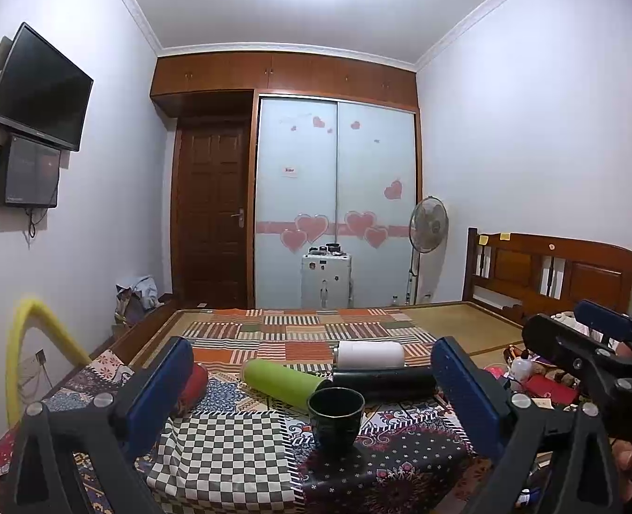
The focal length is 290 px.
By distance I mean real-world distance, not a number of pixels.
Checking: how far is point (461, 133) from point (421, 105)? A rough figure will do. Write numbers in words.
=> seventy-six centimetres
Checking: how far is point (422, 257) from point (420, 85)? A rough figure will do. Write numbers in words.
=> one hundred sixty-nine centimetres
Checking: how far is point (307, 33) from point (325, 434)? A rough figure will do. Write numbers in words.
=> two hundred sixty-eight centimetres
